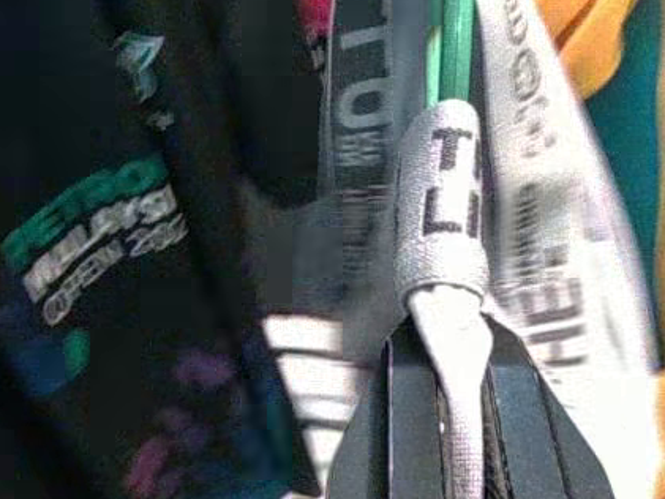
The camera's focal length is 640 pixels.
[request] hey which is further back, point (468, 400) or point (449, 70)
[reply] That would be point (449, 70).
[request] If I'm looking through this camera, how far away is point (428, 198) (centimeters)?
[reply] Point (428, 198) sits about 10 centimetres away.
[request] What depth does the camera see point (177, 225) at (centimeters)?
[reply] Around 51 centimetres.
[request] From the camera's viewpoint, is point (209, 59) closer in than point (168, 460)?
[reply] Yes
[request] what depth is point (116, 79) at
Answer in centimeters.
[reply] I'd say 41 centimetres.
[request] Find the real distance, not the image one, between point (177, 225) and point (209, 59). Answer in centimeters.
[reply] Close to 13 centimetres.
